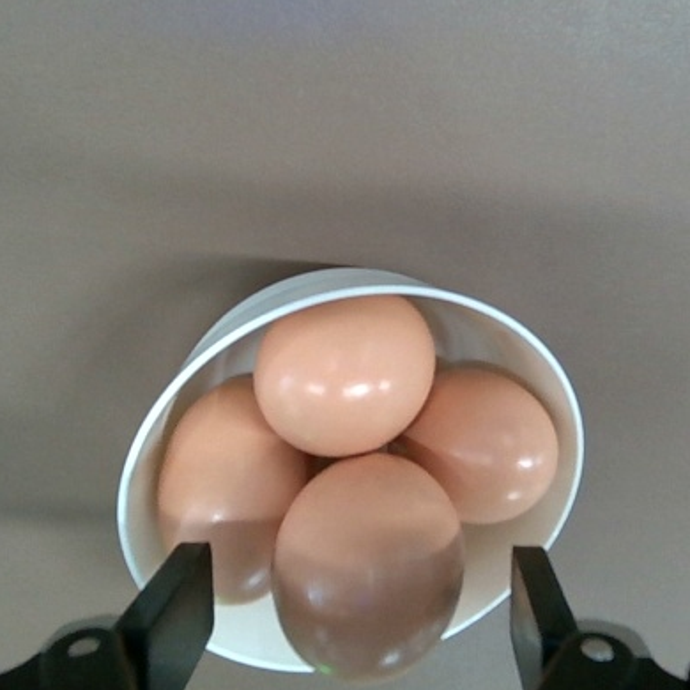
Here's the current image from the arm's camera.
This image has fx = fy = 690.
In the image, should the white bowl at pixel (471,329) move up or down to reach the egg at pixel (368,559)? -> down
Would you say the egg is narrower than 0.03 meters? -> nope
Considering only horizontal position, should the white bowl at pixel (471,329) be moved right or left to be centred in the frame? -> left
